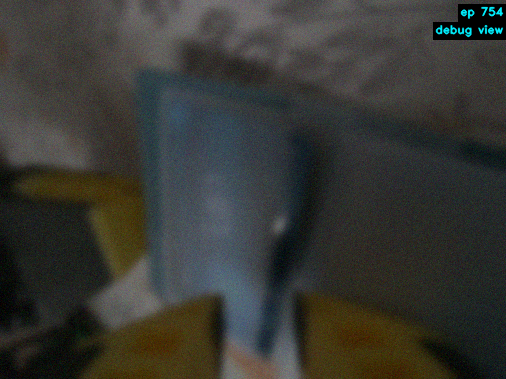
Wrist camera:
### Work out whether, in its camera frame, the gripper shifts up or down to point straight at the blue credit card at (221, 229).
up

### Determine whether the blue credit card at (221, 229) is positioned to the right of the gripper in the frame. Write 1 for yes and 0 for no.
0

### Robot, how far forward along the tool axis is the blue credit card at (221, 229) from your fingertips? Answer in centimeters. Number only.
1.8

